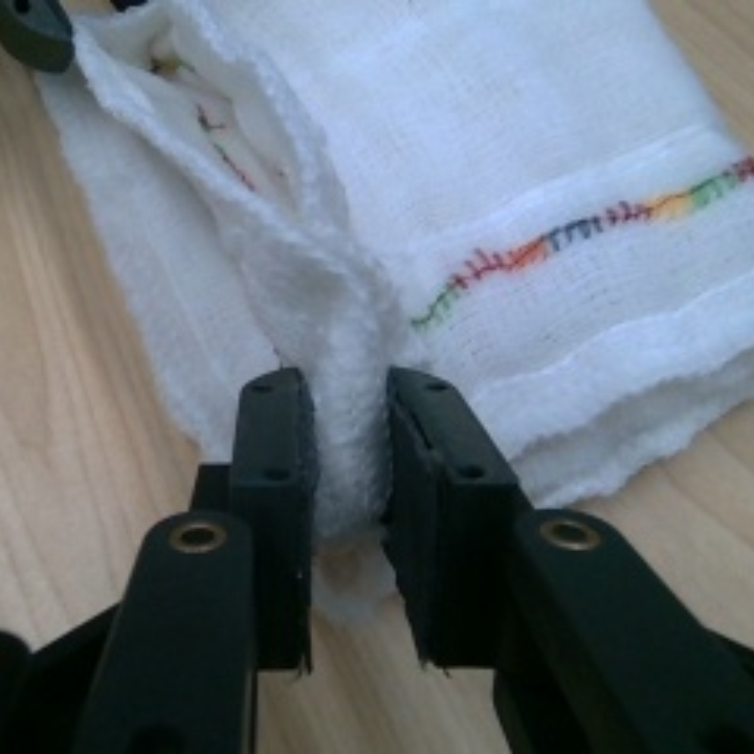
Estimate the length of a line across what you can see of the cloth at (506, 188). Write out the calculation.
Real span: about 12.3 cm
Endpoints: (146, 335), (710, 105)
Span in pixels = sqrt((710 - 146)^2 + (335 - 105)^2) = 609 px
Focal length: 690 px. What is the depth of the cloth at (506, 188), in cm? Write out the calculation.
Distance = focal length * real span / span in pixels = 690 * 12.3 / 609 = 13.9 cm
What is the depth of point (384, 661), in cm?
11.7
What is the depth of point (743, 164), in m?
0.133
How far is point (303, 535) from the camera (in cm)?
7.3
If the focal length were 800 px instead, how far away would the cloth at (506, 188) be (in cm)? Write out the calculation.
Distance = focal length * real span / span in pixels = 800 * 12.3 / 609 = 16.2 cm
